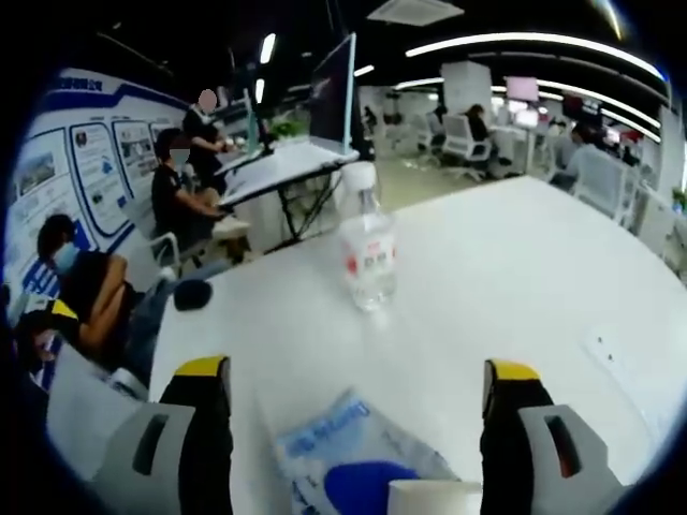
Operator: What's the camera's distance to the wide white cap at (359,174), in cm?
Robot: ~19.1 cm.
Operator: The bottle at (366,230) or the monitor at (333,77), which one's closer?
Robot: The bottle.
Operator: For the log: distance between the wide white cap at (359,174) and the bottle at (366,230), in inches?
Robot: ~2.1 in.
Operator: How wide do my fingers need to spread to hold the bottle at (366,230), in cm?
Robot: ~5.2 cm.
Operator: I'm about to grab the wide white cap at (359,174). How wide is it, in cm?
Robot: ~3.0 cm.
